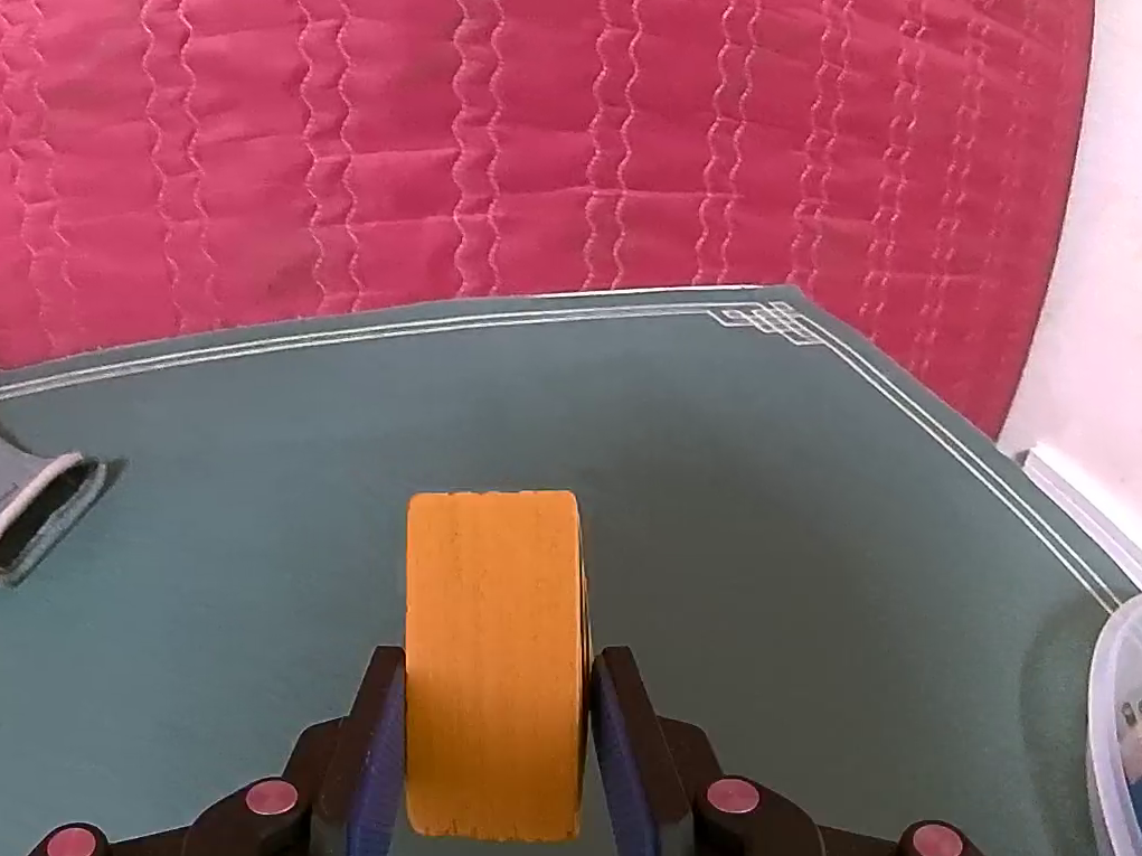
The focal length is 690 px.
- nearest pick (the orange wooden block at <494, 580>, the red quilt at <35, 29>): The orange wooden block
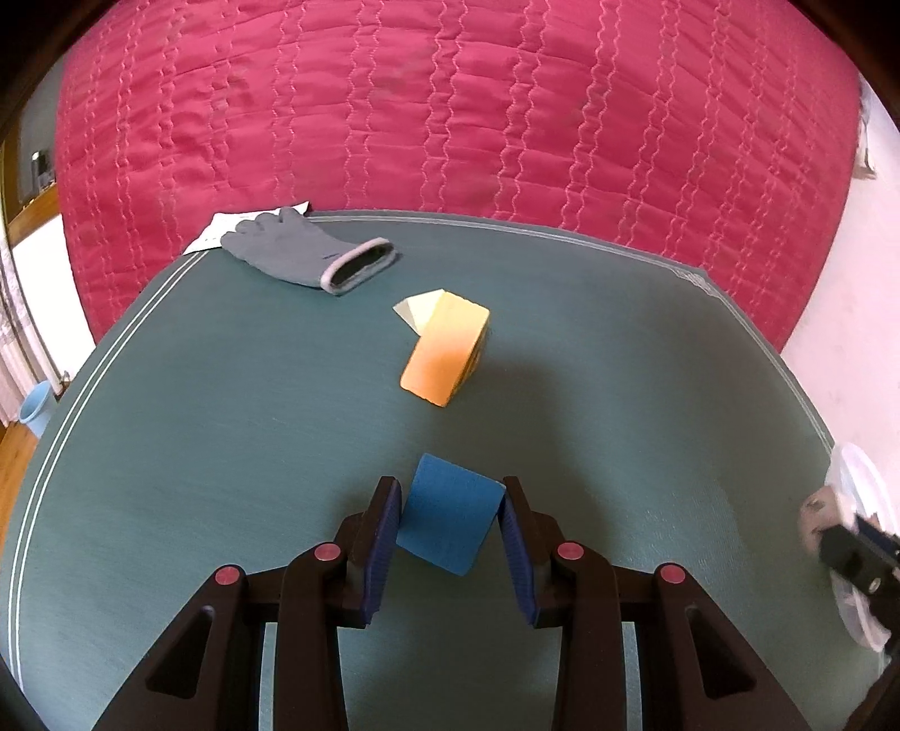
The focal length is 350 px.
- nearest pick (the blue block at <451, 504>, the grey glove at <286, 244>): The blue block
